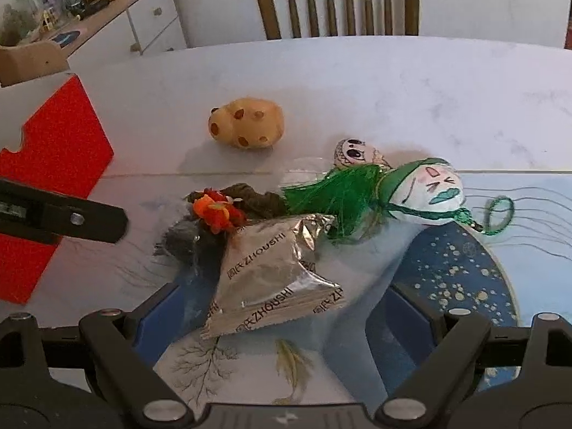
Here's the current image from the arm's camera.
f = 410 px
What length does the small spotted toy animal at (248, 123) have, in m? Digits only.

0.073

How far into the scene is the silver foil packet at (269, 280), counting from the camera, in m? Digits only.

0.246

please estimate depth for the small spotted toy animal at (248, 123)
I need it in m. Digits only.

0.366

